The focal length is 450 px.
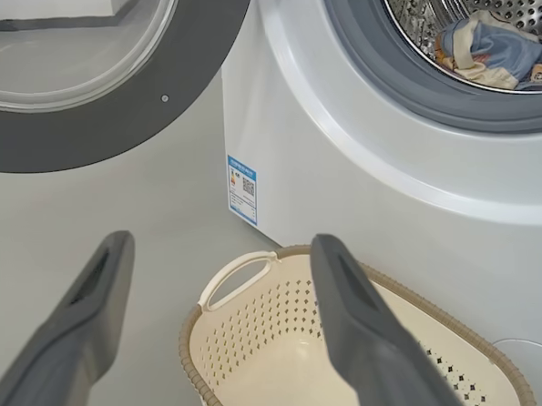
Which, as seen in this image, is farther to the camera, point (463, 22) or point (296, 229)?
point (296, 229)

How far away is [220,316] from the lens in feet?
1.478

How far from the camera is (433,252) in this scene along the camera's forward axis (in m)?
0.466

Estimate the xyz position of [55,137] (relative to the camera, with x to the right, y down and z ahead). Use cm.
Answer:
(-21.7, -6.4, 42.2)

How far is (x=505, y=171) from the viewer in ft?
1.299

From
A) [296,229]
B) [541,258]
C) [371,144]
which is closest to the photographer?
[541,258]

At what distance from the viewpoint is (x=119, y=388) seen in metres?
0.499

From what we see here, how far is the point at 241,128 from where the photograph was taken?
59.4cm

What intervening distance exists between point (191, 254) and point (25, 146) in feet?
1.009

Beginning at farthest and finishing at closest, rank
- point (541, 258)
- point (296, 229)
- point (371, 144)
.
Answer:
point (296, 229)
point (371, 144)
point (541, 258)

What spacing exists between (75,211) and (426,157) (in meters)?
0.562

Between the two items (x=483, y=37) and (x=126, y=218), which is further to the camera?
(x=126, y=218)

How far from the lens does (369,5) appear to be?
17.81 inches

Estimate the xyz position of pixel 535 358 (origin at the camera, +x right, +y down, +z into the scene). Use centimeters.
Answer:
(23.3, 13.8, 43.9)

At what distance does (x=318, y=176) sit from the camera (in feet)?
1.745

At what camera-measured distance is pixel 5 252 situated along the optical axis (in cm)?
65.3

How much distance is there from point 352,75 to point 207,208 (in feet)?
1.206

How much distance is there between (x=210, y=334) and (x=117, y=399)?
147 mm

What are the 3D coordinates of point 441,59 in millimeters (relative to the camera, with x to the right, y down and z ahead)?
(179, -152, 492)

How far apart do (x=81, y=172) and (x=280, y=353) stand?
1.685 ft

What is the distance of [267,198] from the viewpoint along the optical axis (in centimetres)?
62.6

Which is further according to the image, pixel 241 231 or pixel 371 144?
pixel 241 231

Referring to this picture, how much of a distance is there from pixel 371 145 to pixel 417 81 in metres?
0.082
